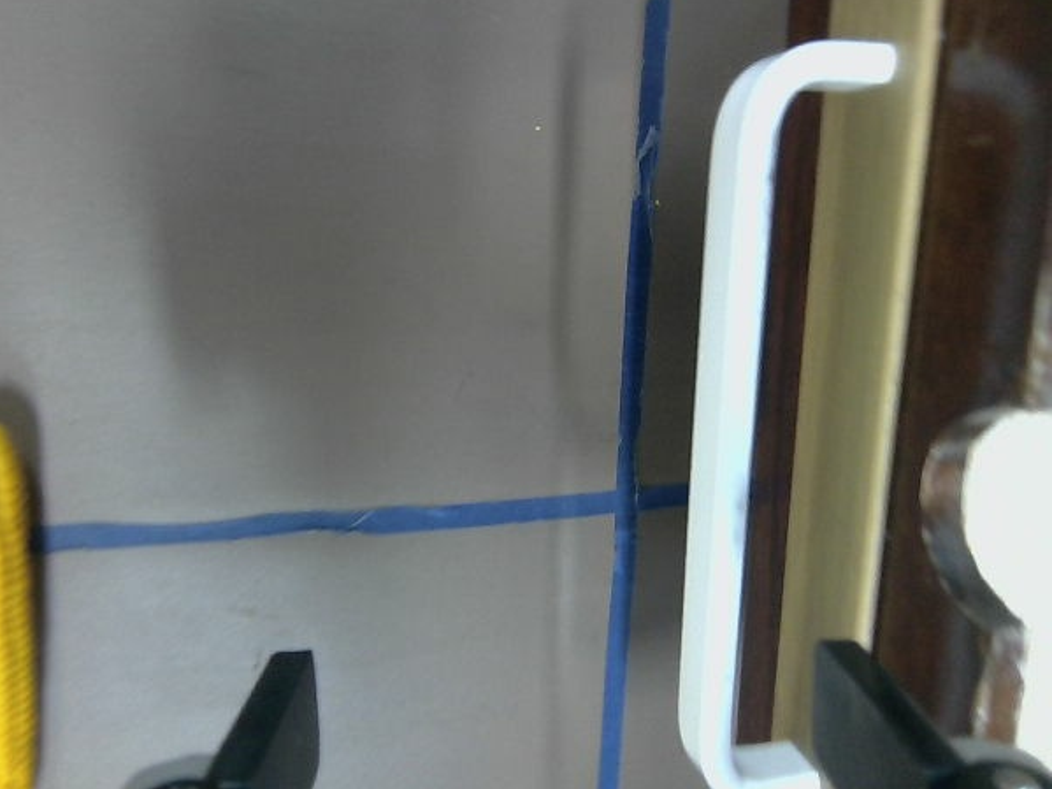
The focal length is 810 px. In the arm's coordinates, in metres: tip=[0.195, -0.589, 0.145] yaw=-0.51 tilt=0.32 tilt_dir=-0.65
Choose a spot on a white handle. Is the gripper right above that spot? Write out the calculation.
White handle: pixel (824, 65)
Where the gripper would land: (402, 466)
Error right in the image ≈ 0.054 m
Error up in the image ≈ 0.114 m
Image right, in the arm's axes = (cos(yaw), sin(yaw)) = (cos(-0.51), sin(-0.51)) = (0.873, -0.488)
Image up, in the arm's axes = (-sin(yaw), cos(yaw)) = (0.488, 0.873)
Move = error right × image right + error up × image up = 0.054 × (0.873, -0.488) + 0.114 × (0.488, 0.873) = (0.103, 0.073) m
Target = tip + move = (0.195, -0.589) + (0.103, 0.073) = (0.298, -0.516) m
Distance to move = √(0.103² + 0.073²) = 0.126 m
Lined up (within 0.02 m)? 0.126 ≥ 0.02, so no
